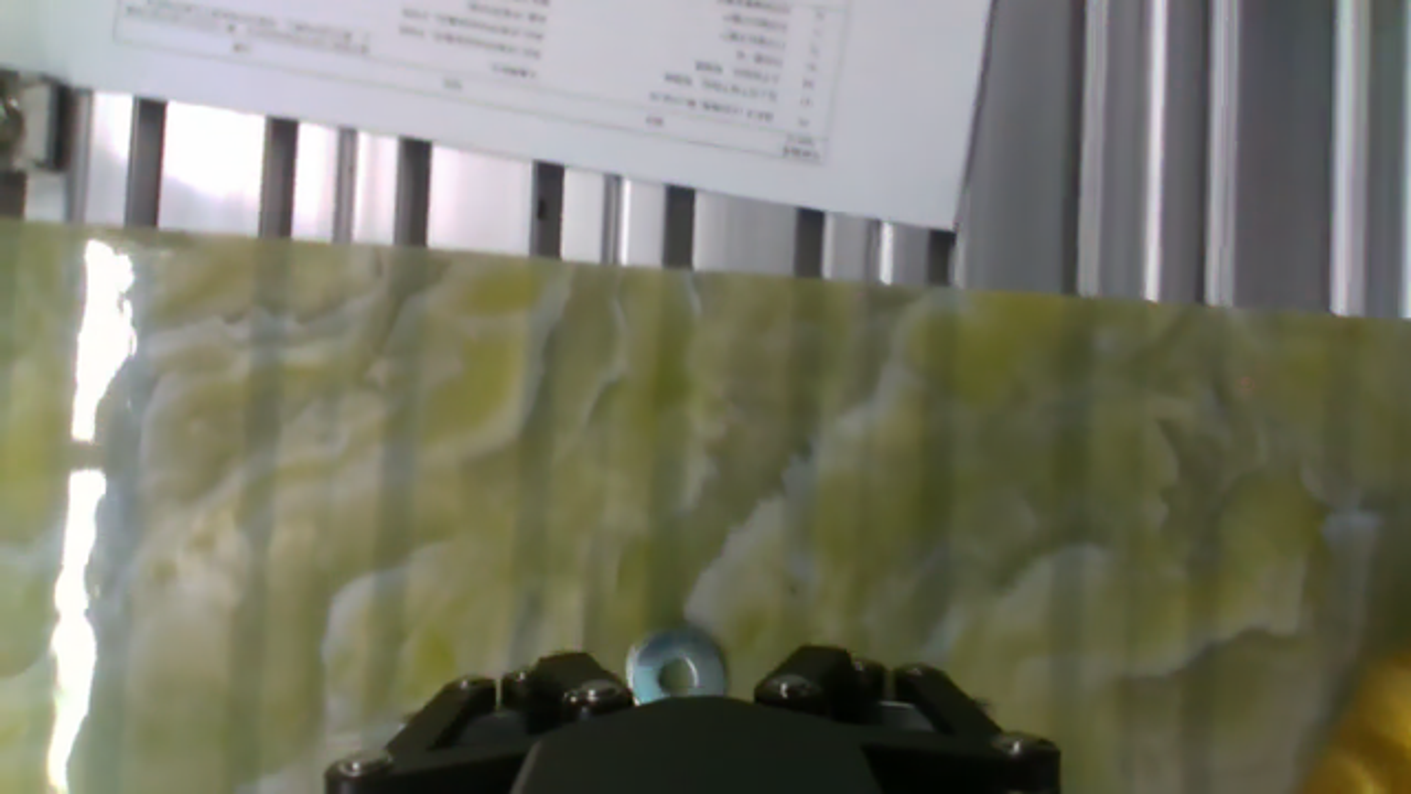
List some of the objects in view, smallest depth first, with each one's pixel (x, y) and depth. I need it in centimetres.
- metal washer: [644, 664], 29.2 cm
- white printed paper: [854, 106], 30.0 cm

